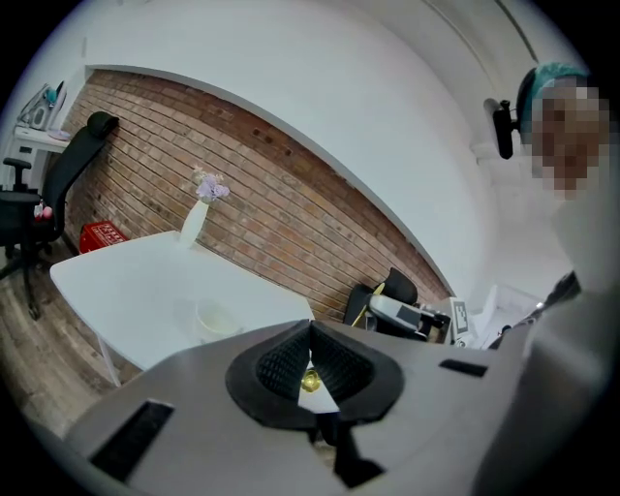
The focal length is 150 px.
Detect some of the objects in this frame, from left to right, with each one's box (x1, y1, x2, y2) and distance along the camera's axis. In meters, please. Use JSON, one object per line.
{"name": "white vase", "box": [179, 200, 209, 248], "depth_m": 0.512}
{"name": "purple flower", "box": [197, 173, 230, 203], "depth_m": 0.468}
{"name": "black chair", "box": [343, 267, 418, 337], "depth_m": 0.807}

